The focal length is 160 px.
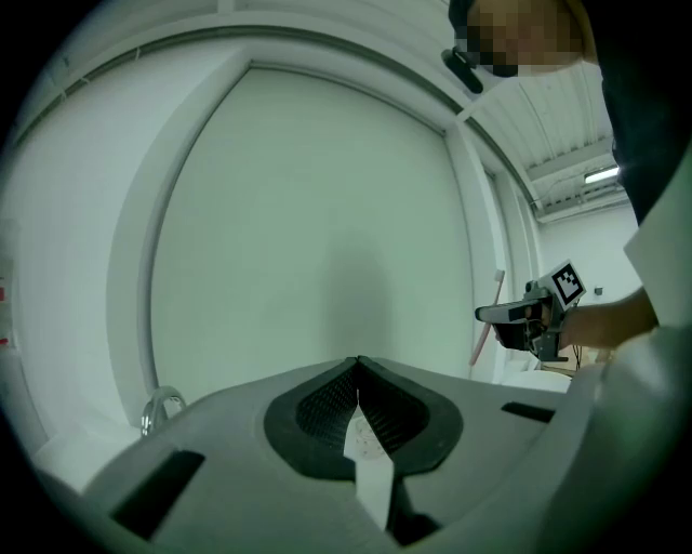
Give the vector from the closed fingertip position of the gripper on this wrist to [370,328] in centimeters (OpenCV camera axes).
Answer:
(7.4, 14.1, 47.9)

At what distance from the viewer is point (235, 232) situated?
0.444 meters

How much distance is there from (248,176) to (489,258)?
1316 mm

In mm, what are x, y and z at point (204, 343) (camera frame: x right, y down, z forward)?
(-427, 201, 373)

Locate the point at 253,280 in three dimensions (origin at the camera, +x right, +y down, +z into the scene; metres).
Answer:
(-0.287, 0.013, 0.454)

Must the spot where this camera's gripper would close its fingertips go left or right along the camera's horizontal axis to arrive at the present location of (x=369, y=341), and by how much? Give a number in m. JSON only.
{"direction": "right", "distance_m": 0.070}

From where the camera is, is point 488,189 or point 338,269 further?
point 488,189

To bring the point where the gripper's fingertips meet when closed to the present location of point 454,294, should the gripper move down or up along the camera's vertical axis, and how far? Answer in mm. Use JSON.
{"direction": "down", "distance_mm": 51}

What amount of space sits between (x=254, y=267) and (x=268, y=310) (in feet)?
0.447

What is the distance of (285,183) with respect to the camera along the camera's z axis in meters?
0.521

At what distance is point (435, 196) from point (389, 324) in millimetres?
788

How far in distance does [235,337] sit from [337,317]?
33.1cm

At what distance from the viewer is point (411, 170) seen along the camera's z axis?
2.606ft

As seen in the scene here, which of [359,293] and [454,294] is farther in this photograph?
[454,294]

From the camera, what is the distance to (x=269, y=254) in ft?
1.577

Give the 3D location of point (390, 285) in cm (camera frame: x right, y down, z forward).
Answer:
(17.2, 3.5, 64.5)

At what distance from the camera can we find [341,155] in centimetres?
62.4

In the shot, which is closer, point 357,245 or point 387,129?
point 357,245

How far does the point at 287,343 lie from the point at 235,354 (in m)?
0.164

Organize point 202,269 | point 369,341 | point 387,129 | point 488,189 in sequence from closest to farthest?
1. point 202,269
2. point 369,341
3. point 387,129
4. point 488,189

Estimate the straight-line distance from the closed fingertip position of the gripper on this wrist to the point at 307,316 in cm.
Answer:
42.7

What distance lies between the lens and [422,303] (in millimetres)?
706

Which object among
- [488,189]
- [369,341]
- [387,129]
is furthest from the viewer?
[488,189]

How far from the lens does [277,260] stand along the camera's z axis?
48.8 cm

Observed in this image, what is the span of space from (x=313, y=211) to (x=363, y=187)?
0.861 feet

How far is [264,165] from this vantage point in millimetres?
494

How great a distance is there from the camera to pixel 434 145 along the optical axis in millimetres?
966
